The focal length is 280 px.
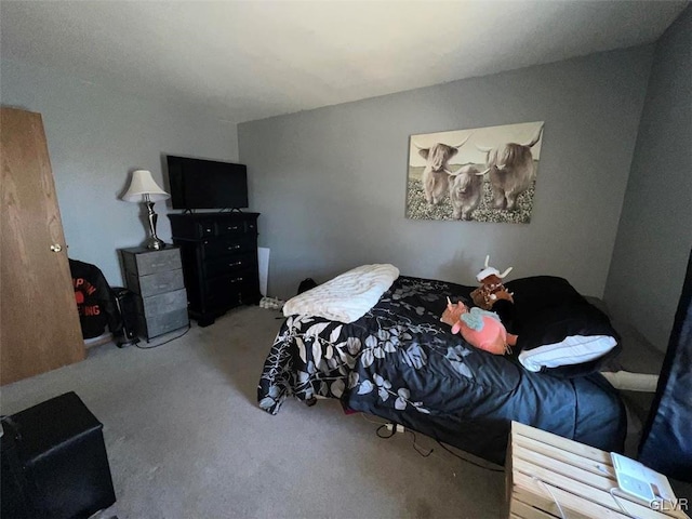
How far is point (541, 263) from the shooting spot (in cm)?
220

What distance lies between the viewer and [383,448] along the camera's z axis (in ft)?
5.08

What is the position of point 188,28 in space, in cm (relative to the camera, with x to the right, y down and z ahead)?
(-90, -133, 161)

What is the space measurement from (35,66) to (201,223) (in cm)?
160

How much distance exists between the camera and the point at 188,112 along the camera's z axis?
313 cm

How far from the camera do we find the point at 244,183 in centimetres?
350

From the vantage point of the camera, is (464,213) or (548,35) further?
(464,213)

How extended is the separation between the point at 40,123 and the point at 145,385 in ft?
6.64

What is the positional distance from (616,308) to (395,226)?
1.71 metres

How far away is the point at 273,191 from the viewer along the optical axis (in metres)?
3.46

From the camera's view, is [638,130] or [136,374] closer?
[638,130]

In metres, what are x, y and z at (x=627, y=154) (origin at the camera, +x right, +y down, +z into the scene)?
(1.86, -0.70, 1.85)

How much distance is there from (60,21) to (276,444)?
265 centimetres

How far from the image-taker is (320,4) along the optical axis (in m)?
1.40

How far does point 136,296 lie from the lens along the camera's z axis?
2621mm

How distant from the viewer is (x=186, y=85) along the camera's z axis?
8.04 feet

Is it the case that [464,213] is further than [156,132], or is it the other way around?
[156,132]

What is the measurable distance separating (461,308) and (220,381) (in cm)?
180

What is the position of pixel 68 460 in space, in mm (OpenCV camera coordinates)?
(-1069, 773, 1078)

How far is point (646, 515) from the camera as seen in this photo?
0.86m

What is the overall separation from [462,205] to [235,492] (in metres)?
2.41

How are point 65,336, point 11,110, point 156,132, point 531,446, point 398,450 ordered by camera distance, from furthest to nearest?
point 156,132 > point 65,336 > point 11,110 > point 398,450 > point 531,446

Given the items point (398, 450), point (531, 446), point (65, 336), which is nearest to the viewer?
point (531, 446)
